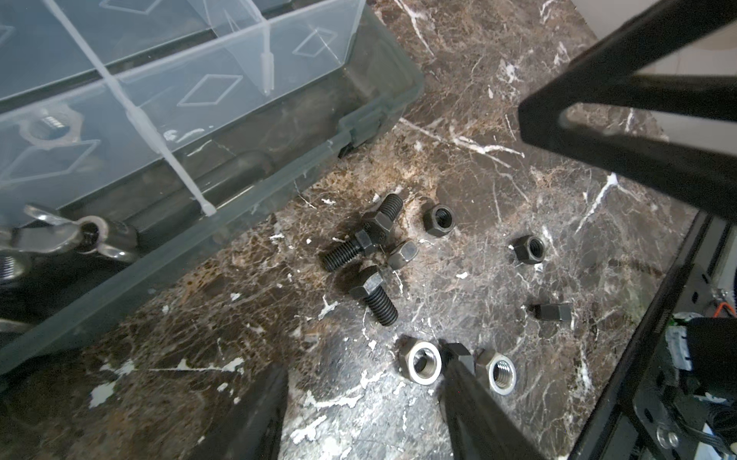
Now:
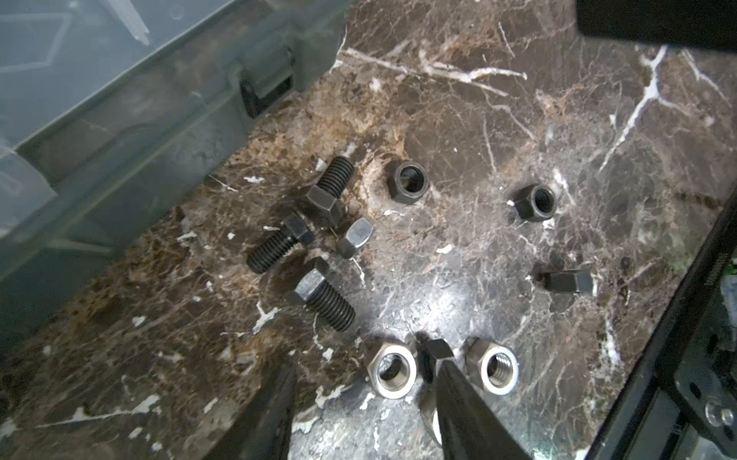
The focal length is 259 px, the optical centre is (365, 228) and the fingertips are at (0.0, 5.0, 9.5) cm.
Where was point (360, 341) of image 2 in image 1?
[397, 338]
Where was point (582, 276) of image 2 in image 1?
[564, 308]
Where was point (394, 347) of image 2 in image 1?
[426, 343]
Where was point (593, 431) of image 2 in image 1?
[571, 442]
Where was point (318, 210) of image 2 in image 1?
[380, 230]
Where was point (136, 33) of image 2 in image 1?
[266, 89]
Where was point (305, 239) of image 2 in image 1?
[368, 250]
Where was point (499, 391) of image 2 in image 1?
[502, 392]
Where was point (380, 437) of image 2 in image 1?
[408, 420]
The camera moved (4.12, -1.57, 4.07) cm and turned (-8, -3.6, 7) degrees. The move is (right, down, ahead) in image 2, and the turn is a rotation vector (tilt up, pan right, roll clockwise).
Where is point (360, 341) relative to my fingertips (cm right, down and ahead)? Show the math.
Same point in image 1: (397, 338)
Lens distortion: small
Corrected for the turn = (397, 338) rotated by (8, 3.6, -7) degrees = (422, 293)
Shift in x = 422 − 360 = 62 px
Pixels from centre = 422 − 365 = 57 px
Depth = (focal length × move right − pixels from centre × move ahead) / shift = (259 × 4.12 − 57 × 4.07) / 62 = (1067.08 − 231.99) / 62 = 835.09 / 62 = 13.5 cm
Right of the camera ≈ -0.2 cm
Down from the camera ≈ 5.5 cm
From the fingertips = (right, down, depth) − fingertips = (-0.2, 5.5, 13.5) − (0.0, 5.0, 9.5) = (-0.2, 0.5, 4.0) cm
Is that point where the fingertips would close? no
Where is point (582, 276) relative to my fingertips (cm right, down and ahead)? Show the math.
Same point in image 1: (564, 308)
Lens distortion: small, but non-square pixels can throw off triangulation
Estimated depth ≈ 15.0 cm
Right of the camera ≈ 12.7 cm
Down from the camera ≈ 2.6 cm
From the fingertips = (right, down, depth) − fingertips = (12.7, 2.6, 15.0) − (0.0, 5.0, 9.5) = (12.7, -2.4, 5.5) cm
Is that point where the fingertips would close? no
